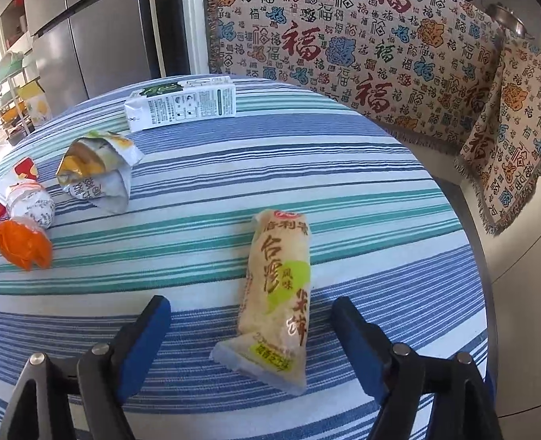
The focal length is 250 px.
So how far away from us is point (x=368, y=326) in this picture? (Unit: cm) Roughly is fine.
approximately 8 cm
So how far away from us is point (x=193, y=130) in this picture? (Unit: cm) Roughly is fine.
approximately 23 cm
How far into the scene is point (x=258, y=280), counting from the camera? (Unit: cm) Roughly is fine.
approximately 11 cm
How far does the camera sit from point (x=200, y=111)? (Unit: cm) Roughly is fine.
approximately 23 cm
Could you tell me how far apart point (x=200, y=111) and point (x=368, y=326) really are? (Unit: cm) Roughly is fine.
approximately 24 cm
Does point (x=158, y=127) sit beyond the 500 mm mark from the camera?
no
